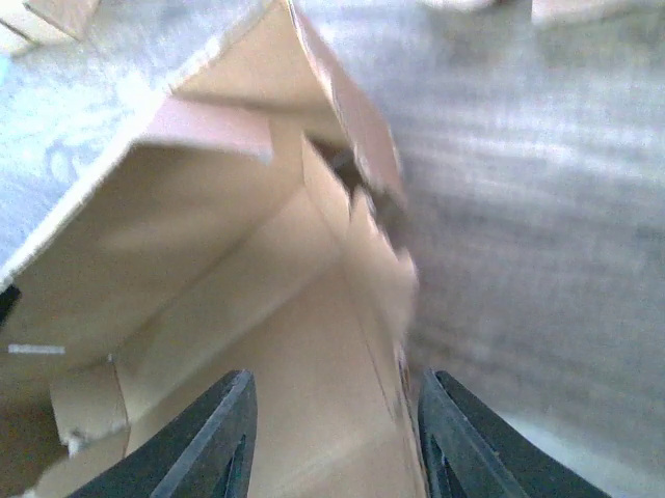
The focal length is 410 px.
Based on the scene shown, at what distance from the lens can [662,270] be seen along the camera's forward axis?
0.447 ft

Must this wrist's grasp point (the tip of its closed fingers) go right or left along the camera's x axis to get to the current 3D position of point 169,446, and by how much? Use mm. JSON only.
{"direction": "left", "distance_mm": 26}

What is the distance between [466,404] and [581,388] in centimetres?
9.2

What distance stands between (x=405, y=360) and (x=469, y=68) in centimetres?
13.8

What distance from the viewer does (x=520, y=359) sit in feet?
0.497

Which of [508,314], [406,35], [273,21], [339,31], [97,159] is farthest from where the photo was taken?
[97,159]

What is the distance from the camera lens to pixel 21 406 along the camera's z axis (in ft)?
0.766

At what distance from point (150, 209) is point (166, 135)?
56 millimetres

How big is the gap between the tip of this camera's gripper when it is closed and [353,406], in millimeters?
86

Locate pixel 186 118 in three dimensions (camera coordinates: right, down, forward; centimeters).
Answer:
(-4.7, -4.2, 13.1)

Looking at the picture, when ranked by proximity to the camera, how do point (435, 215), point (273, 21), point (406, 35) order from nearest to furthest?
point (273, 21), point (435, 215), point (406, 35)

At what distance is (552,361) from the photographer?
14.6 centimetres

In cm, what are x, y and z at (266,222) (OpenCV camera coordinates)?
(-3.5, -1.5, 22.3)

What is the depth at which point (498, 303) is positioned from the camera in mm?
160

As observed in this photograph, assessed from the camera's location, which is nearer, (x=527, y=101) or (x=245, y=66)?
(x=245, y=66)

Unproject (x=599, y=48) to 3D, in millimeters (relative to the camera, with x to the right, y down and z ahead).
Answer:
(109, -82, 163)

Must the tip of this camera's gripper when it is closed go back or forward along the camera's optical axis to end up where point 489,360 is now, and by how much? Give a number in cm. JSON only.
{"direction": "forward", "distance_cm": 6.2}

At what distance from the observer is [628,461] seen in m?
0.129

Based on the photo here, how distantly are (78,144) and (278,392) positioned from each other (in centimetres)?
32.3

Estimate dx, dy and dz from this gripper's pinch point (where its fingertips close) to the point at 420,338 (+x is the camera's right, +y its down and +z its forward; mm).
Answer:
(37, 4, 77)

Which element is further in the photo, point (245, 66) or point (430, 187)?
point (430, 187)

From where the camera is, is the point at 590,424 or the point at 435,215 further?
the point at 435,215

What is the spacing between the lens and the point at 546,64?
0.173 metres

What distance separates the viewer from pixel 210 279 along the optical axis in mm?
233

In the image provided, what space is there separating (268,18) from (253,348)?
0.150 m

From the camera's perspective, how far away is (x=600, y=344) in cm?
14.0

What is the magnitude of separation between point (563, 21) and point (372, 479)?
0.686 ft
